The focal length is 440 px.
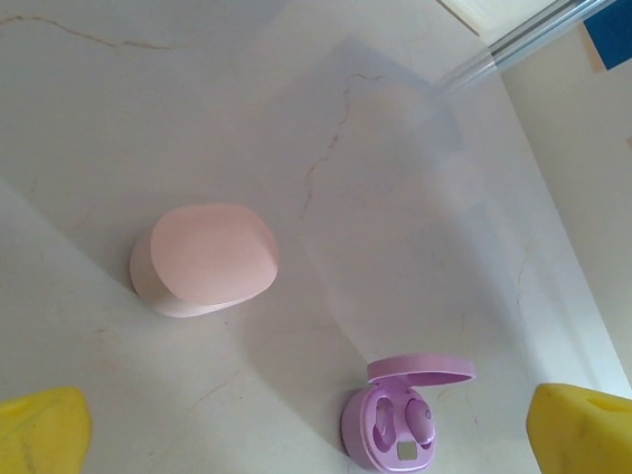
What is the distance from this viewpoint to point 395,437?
207mm

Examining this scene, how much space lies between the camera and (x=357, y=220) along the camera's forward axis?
0.935 feet

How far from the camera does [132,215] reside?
0.174 meters

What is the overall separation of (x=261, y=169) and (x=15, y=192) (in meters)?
0.120

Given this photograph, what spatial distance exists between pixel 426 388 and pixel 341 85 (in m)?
0.225

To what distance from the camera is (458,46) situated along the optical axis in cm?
62.2

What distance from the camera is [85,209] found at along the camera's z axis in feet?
0.527

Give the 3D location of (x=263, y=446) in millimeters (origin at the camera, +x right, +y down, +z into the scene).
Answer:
(-22, 85, 176)

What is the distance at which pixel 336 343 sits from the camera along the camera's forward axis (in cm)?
22.9

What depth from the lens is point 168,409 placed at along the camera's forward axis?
0.155 m

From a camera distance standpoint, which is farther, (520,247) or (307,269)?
(520,247)

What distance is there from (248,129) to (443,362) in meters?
0.157

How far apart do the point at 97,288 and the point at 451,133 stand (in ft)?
1.337

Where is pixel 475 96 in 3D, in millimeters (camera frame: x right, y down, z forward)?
(211, -186, 590)

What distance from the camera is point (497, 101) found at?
26.15 inches

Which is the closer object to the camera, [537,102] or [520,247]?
[520,247]

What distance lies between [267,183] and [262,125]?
0.039m

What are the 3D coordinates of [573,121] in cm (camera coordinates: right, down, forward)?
(41.8, -18.8, 72.7)

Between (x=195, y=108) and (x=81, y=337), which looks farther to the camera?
(x=195, y=108)

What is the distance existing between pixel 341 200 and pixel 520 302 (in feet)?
0.829

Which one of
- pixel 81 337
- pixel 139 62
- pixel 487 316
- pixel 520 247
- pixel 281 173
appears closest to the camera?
pixel 81 337

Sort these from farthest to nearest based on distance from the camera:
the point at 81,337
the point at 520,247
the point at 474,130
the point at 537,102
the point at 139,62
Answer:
the point at 537,102, the point at 474,130, the point at 520,247, the point at 139,62, the point at 81,337

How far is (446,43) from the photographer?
1.937 ft
